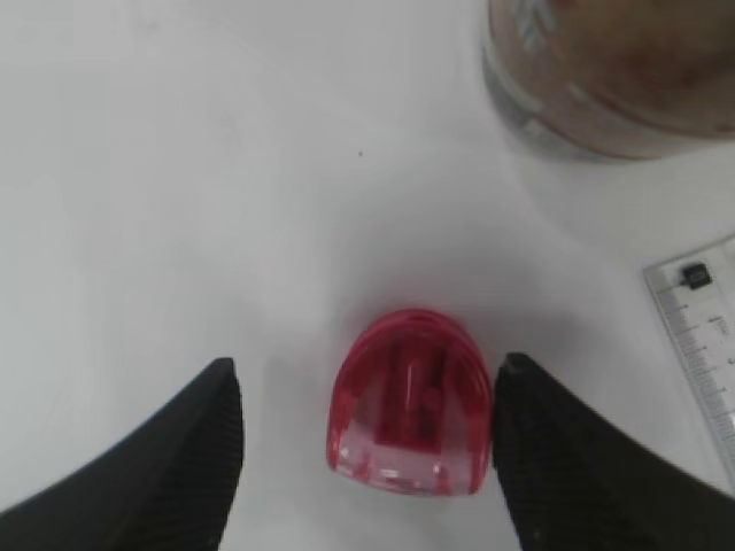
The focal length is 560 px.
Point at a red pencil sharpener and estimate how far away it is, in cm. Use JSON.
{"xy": [411, 401], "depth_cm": 12.4}
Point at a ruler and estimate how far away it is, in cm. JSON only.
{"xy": [693, 286], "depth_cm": 13.0}
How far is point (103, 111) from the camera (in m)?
0.15
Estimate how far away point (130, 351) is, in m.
0.15
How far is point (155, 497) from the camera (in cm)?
7.4
